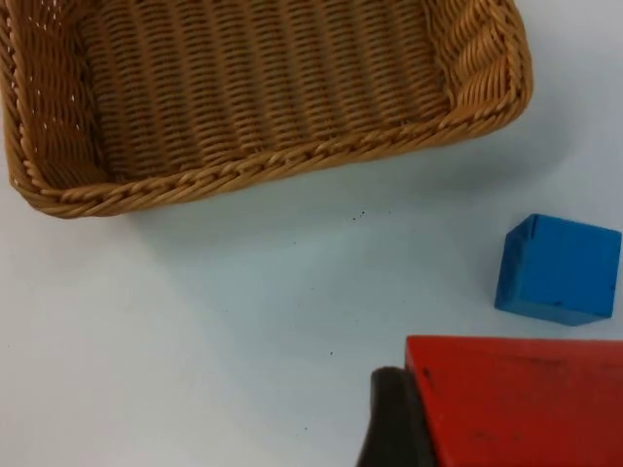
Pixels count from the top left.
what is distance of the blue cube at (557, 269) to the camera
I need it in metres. The depth is 0.320 m.
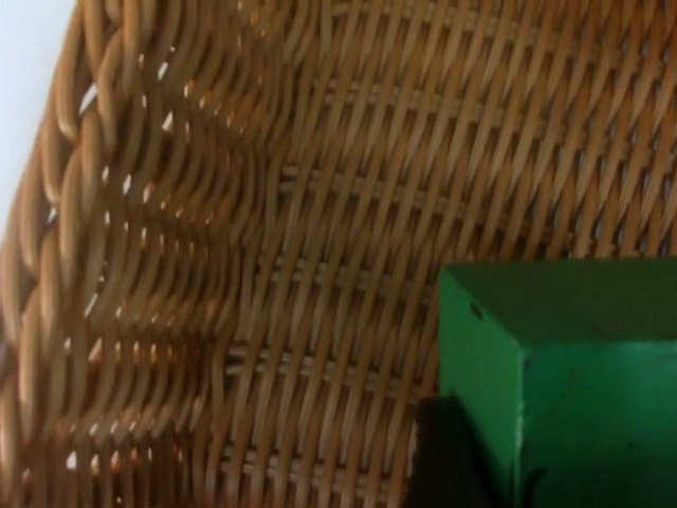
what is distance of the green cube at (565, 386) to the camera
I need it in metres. The depth is 0.084 m.
